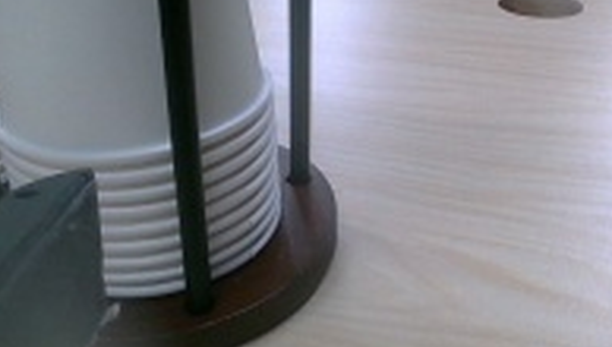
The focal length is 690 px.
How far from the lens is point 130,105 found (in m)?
0.156

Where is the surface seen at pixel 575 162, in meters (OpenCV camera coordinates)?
(0.101, -0.004, 0.257)

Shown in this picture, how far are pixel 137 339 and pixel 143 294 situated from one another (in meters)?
0.013

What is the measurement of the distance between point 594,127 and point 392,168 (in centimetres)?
9.0

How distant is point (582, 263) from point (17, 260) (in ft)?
0.579

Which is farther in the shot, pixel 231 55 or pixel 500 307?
pixel 500 307

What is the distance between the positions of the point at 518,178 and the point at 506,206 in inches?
0.79

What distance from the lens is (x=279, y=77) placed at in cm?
33.3

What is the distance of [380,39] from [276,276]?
21.5 cm

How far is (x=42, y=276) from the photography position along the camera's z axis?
80mm

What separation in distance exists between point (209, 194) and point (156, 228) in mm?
16

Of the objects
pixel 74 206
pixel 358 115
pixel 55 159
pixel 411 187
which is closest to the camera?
pixel 74 206

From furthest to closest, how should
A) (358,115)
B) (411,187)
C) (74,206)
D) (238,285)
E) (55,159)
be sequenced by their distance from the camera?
(358,115), (411,187), (238,285), (55,159), (74,206)

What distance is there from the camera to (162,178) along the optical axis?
0.163 m

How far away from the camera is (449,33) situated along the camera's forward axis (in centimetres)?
37.9

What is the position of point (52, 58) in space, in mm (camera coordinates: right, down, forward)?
(-56, -26, 152)

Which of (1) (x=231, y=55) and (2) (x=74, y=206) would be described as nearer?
(2) (x=74, y=206)

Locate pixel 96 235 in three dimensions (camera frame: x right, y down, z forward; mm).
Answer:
(-30, 9, 99)

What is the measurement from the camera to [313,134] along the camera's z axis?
0.931 ft

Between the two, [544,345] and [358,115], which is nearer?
[544,345]

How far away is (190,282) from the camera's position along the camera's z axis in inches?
6.83

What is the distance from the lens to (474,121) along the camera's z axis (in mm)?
288

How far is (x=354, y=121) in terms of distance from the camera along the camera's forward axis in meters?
0.292
